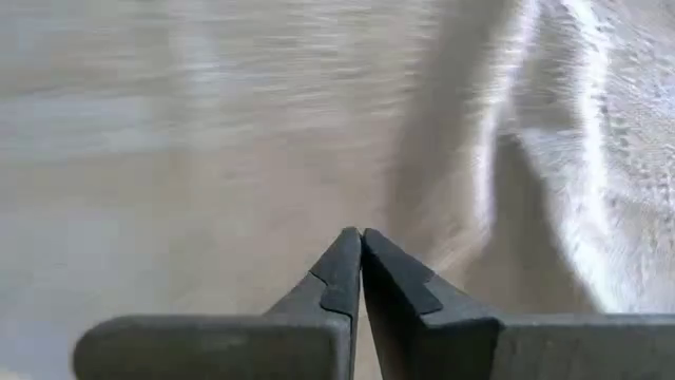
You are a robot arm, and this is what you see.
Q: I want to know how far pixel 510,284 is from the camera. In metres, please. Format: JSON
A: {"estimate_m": 0.175}
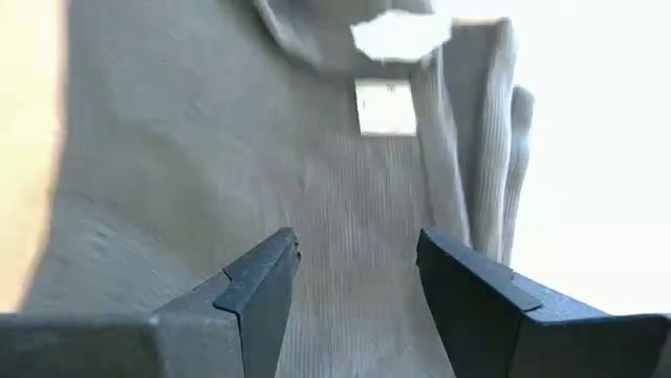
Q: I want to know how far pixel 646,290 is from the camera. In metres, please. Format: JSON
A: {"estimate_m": 0.187}
